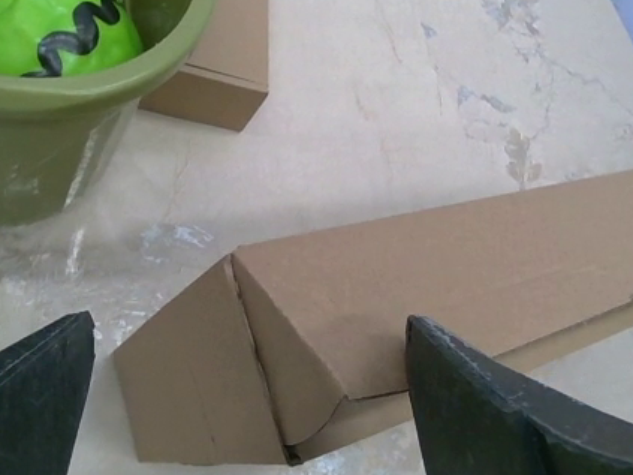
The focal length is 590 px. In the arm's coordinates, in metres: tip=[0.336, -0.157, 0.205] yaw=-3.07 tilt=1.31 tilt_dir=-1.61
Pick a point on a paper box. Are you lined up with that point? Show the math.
Paper box: pixel (271, 364)
Spot straight below the gripper: (130, 418)
Offset right in the image ~ 0.012 m
Offset up in the image ~ -0.005 m, after correcting for the viewing angle (in raw pixels, the point is above the landing spot)
Image right, in the arm's axes = (cos(yaw), sin(yaw)) = (cos(-3.07), sin(-3.07)) = (-0.997, -0.072)
Image up, in the arm's axes = (-sin(yaw), cos(yaw)) = (0.072, -0.997)
Move = offset right * image right + offset up * image up = 0.012 * (-0.997, -0.072) + (-0.005) * (0.072, -0.997) = (-0.012, 0.004) m
Target = tip + move = (0.336, -0.157) + (-0.012, 0.004) = (0.324, -0.153) m
Length of the move = sqrt((-0.012)**2 + 0.004**2) = 0.013 m
Lined up (within 0.02 m)? 0.013 < 0.02, so yes
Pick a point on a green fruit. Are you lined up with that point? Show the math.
Green fruit: pixel (38, 20)
Spot straight below the gripper: (130, 418)
Offset right in the image ~ -0.070 m
Offset up in the image ~ 0.132 m
Image right, in the arm's axes = (cos(yaw), sin(yaw)) = (cos(-3.07), sin(-3.07)) = (-0.997, -0.072)
Image up, in the arm's axes = (-sin(yaw), cos(yaw)) = (0.072, -0.997)
Move = offset right * image right + offset up * image up = -0.070 * (-0.997, -0.072) + 0.132 * (0.072, -0.997) = (0.079, -0.127) m
Target = tip + move = (0.336, -0.157) + (0.079, -0.127) = (0.415, -0.284) m
Length of the move = sqrt(0.079**2 + (-0.127)**2) = 0.150 m
Lined up (within 0.02 m)? 0.150 >= 0.02, so no
